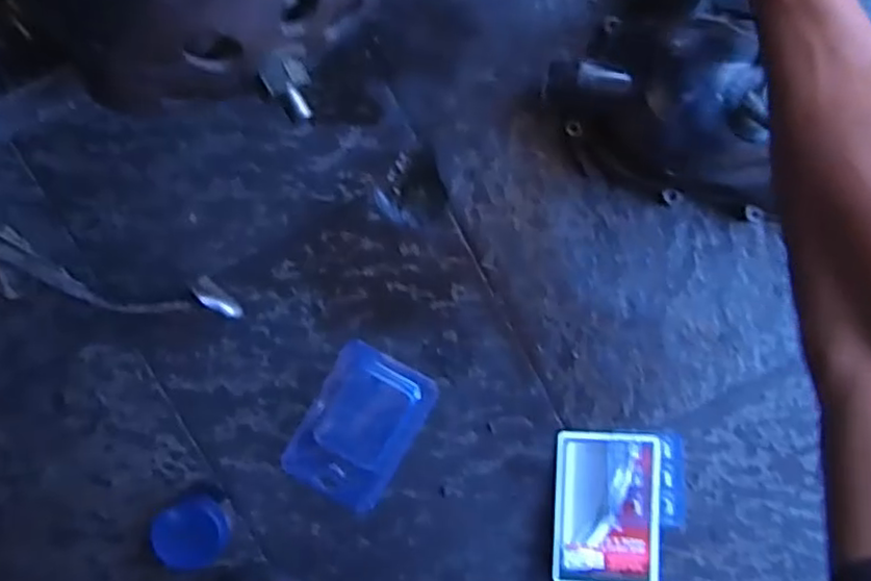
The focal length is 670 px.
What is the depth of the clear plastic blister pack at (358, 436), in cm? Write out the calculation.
Opposite edges: (398, 360), (323, 492)
Physical size ≈ 13.3 cm
Apparent size = √((398 - 323)² + (492 - 360)²) = 152 px
Depth = focal length × physical size / apparent size = 670 × 13.3 / 152 = 58.6 cm
